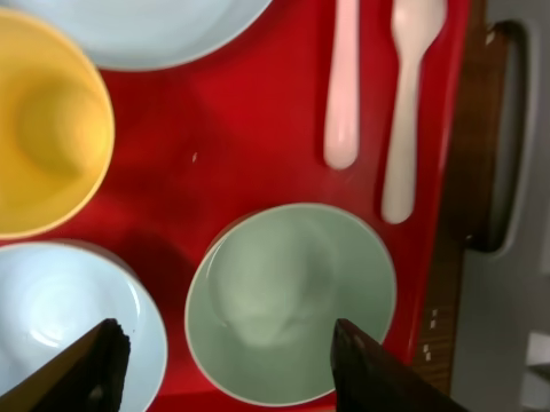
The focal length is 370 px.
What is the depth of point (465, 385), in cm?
28.3
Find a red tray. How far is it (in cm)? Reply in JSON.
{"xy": [218, 159], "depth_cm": 22.3}
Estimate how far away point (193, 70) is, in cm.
21.0
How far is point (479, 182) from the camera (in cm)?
26.1
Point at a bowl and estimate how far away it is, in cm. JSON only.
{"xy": [296, 270], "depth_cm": 24.4}
